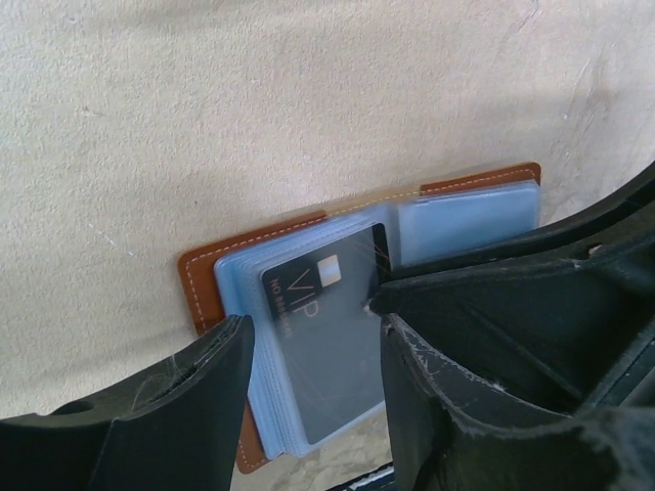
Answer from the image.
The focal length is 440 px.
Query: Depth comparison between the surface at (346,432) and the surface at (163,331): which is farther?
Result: The surface at (346,432).
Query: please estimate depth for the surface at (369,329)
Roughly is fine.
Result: 19 cm.
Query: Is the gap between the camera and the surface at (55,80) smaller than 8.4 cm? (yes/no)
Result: No.
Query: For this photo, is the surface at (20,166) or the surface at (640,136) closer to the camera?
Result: The surface at (20,166).
